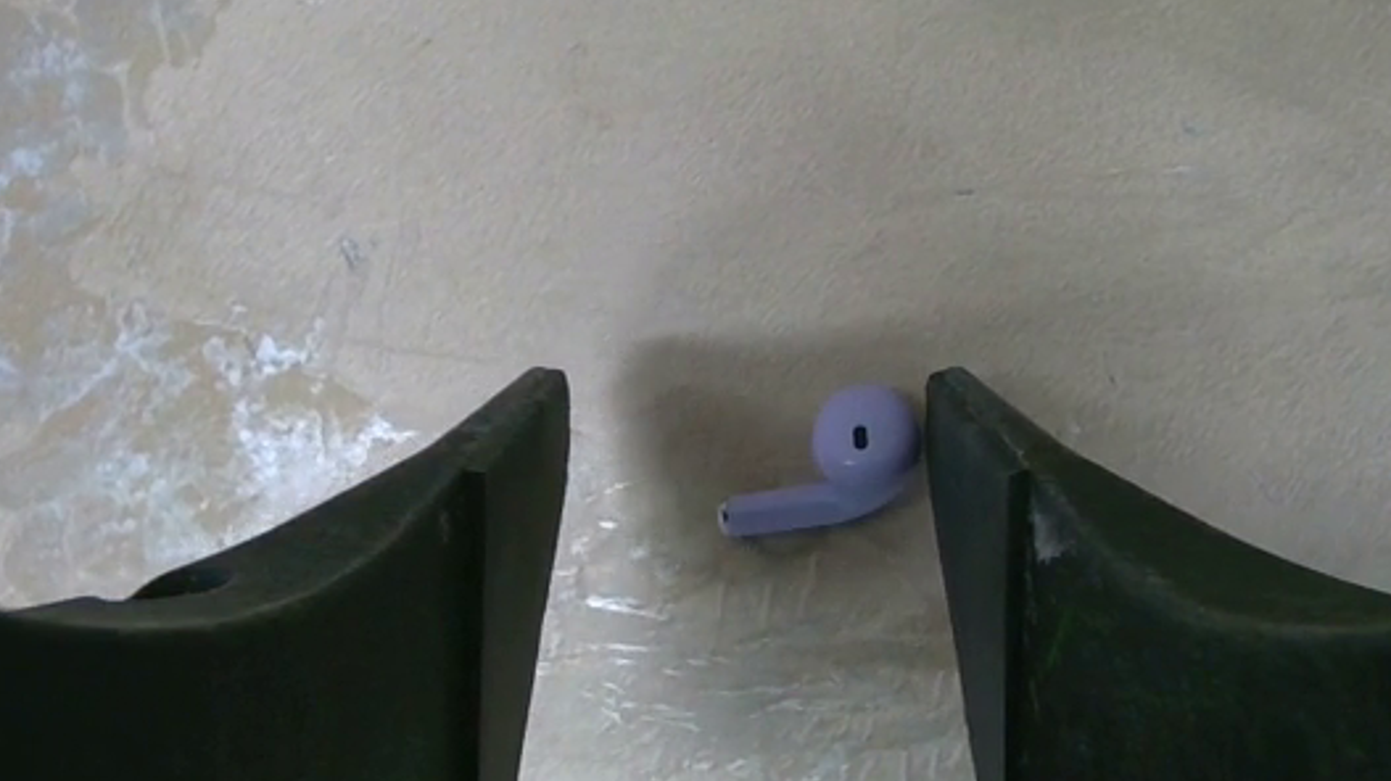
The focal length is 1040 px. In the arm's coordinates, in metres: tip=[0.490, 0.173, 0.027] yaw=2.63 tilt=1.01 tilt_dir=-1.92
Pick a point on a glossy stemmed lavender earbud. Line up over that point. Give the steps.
Glossy stemmed lavender earbud: at (843, 452)
Where the gripper would land: (765, 392)
Error right in the picture ≈ 0.013 m
Error up in the picture ≈ -0.009 m
Picture right, in the arm's axes = (cos(yaw), sin(yaw)) = (cos(2.63), sin(2.63)) = (-0.872, 0.490)
Picture up, in the arm's axes = (-sin(yaw), cos(yaw)) = (-0.490, -0.872)
Move = error right × picture right + error up × picture up = 0.013 × (-0.872, 0.490) + (-0.009) × (-0.490, -0.872) = (-0.007, 0.014) m
New position = tip + move = (0.490, 0.173) + (-0.007, 0.014) = (0.483, 0.187) m
Length of the move = √((-0.007)² + 0.014²) = 0.016 m
Lined up before moving (within 0.02 m)? 0.016 < 0.02, so yes
